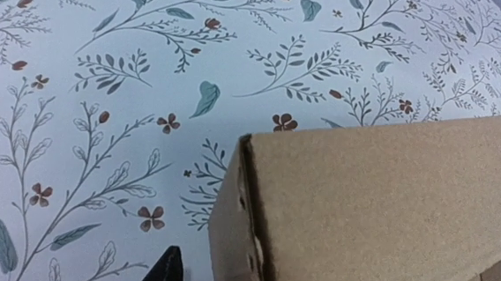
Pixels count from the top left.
Query: how far should the hand go to the side and up or down to be in front of the box near <385, 223>
Result: Right: 1.3 inches; up: 1.4 inches
